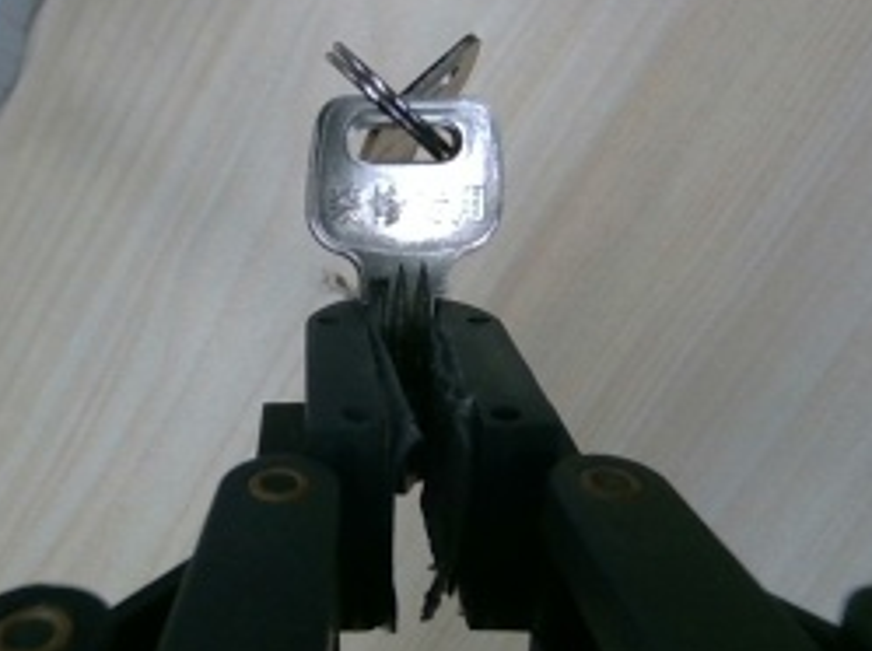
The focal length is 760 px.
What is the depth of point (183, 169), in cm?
22.3
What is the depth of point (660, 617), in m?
0.054
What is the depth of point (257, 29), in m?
0.218
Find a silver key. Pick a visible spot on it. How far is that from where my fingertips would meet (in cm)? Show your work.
Where the fingertips would meet: pixel (401, 359), depth ≈ 11.4 cm
Silver key: pixel (400, 215), depth ≈ 11.5 cm
Forward = object depth − fingertip depth = 11.5 − 11.4 = 0.1 cm
Right of the fingertips ≈ 0.0 cm
Down from the fingertips ≈ -2.2 cm
Straight-line distance = √(forward² + right² + down²) = √(0.1² + 0.0² + (-2.2)²) = 2.2 cm
